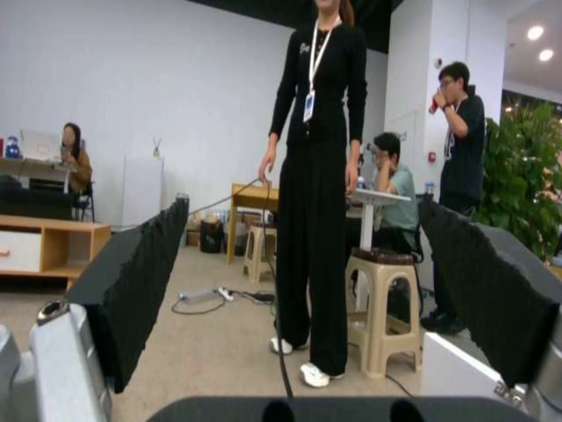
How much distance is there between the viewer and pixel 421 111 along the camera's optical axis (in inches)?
146.40

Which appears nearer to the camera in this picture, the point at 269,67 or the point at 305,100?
the point at 305,100

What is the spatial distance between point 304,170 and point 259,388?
29.95 inches

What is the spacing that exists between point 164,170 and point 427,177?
3944mm

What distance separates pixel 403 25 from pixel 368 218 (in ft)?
10.82

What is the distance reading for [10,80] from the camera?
412.5 centimetres

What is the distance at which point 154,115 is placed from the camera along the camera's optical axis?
464.0 centimetres

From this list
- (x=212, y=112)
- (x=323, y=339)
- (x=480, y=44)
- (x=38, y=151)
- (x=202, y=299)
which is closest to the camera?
(x=323, y=339)

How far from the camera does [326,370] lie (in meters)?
1.32

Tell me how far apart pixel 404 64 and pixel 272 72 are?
2221mm

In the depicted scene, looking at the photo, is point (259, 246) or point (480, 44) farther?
point (480, 44)

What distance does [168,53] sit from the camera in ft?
15.37

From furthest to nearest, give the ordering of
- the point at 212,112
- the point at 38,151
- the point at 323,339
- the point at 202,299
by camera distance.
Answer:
the point at 212,112
the point at 38,151
the point at 202,299
the point at 323,339

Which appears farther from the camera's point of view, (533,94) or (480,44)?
(533,94)

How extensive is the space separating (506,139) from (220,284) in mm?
3239

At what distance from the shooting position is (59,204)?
81.57 inches

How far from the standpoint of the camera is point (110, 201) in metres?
4.47

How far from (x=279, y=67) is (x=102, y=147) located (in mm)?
3090

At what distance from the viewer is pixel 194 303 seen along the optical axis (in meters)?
2.11

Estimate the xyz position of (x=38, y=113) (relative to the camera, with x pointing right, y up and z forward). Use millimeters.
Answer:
(-3626, 1095, 4216)

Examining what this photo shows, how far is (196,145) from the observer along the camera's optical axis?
15.792 ft

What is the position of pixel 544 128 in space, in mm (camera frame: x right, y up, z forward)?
(3079, 735, 3343)

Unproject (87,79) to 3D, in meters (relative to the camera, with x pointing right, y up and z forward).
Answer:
(-3.013, 1.535, 4.385)
